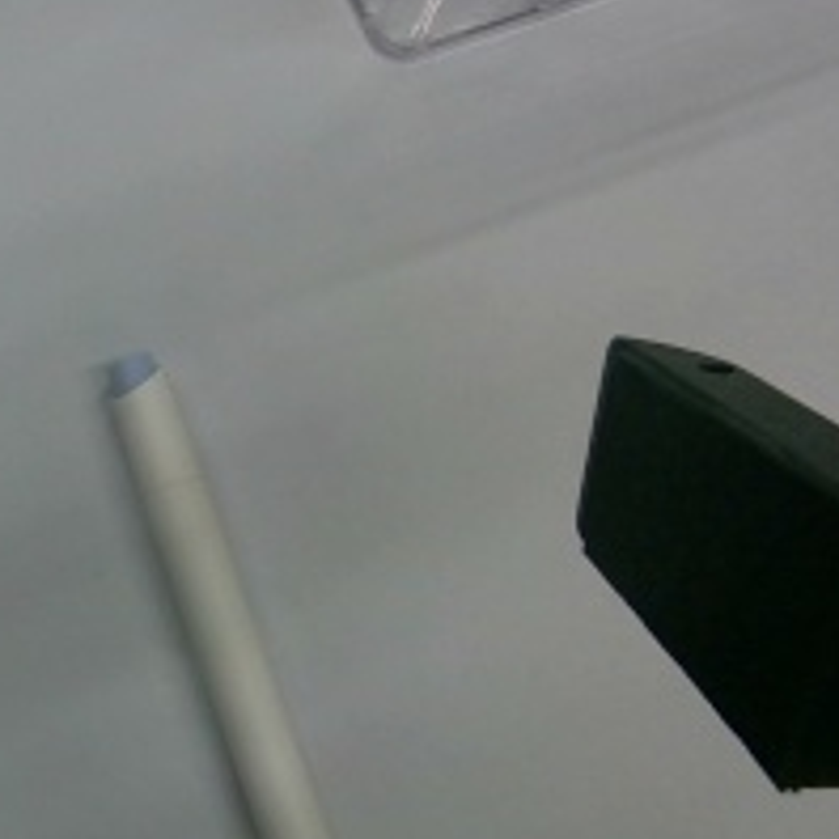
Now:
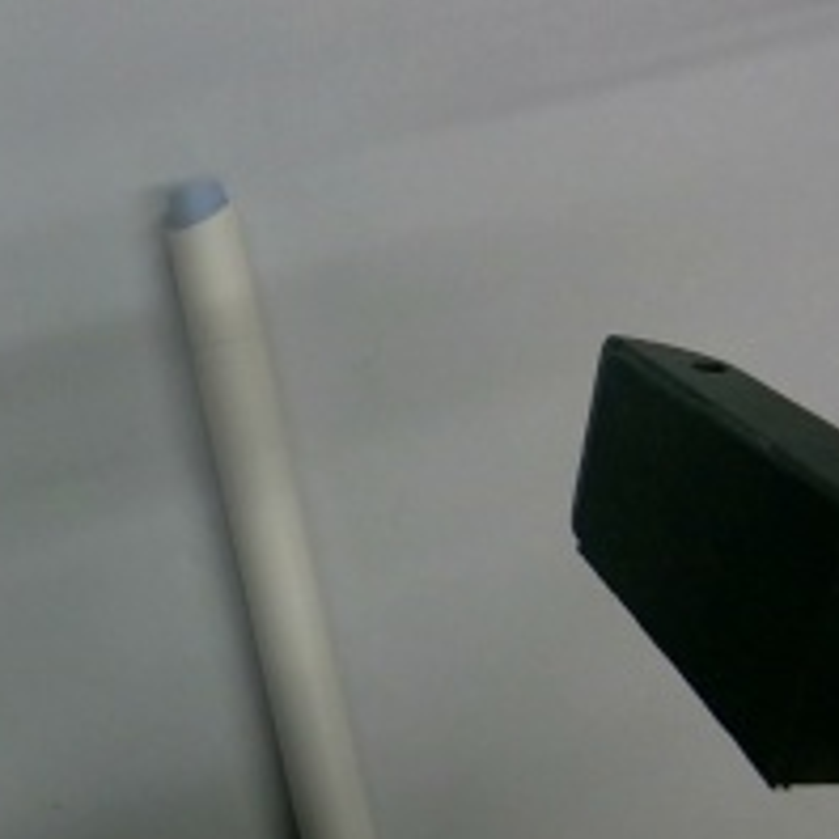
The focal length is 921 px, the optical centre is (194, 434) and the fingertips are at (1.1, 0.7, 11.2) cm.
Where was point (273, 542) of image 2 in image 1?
[233, 657]
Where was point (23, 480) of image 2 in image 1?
[1, 633]
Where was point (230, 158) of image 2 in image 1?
[161, 334]
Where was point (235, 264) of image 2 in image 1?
[171, 418]
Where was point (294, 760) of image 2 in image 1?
out of view
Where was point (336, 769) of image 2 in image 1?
out of view
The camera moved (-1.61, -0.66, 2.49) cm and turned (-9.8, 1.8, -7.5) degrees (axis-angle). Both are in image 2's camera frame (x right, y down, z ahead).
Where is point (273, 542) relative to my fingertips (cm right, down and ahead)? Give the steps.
Match in image 1: (233, 657)
Lens distortion: small
Without the rotation = (233, 657) rotated by (9.8, -1.8, 7.5) degrees = (185, 497)
Disparity in x = 185 - 273 = -88 px
Pixels from centre = 185 - 194 = -9 px
Depth = (focal length * move right - pixels from centre * move ahead) / disparity = (921 * (-1.61) - (-9) * 2.49) / (-88) = (-1482.81 - (-22.41)) / (-88) = -1460.4 / (-88) = 16.6 cm
Right of the camera = (x - centre x) * depth / focal length = (273 - 194) * 16.6 / 921 = 1.4 cm
Down from the camera = (y - centre y) * depth / focal length = (542 - 434) * 16.6 / 921 = 1.9 cm
Offset = (right, down, depth) - fingertips = (1.4, 1.9, 16.6) - (1.1, 0.7, 11.2) = (0.3, 1.2, 5.4) cm
Between the fingers? no
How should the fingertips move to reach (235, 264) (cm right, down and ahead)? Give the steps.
Match in image 1: (171, 418)
Lens distortion: small
Without the rotation = (171, 418) rotated by (9.8, -1.8, 7.5) degrees = (154, 254)
Disparity in x = 154 - 235 = -81 px
Pixels from centre = 154 - 194 = -40 px
Depth = (focal length * move right - pixels from centre * move ahead) / disparity = (921 * (-1.61) - (-40) * 2.49) / (-81) = (-1482.81 - (-99.6)) / (-81) = -1383.21 / (-81) = 17.1 cm
Right of the camera = (x - centre x) * depth / focal length = (235 - 194) * 17.1 / 921 = 0.8 cm
Down from the camera = (y - centre y) * depth / focal length = (264 - 434) * 17.1 / 921 = -3.2 cm
Offset = (right, down, depth) - fingertips = (0.8, -3.2, 17.1) - (1.1, 0.7, 11.2) = (-0.3, -3.9, 5.9) cm
Between the fingers? no
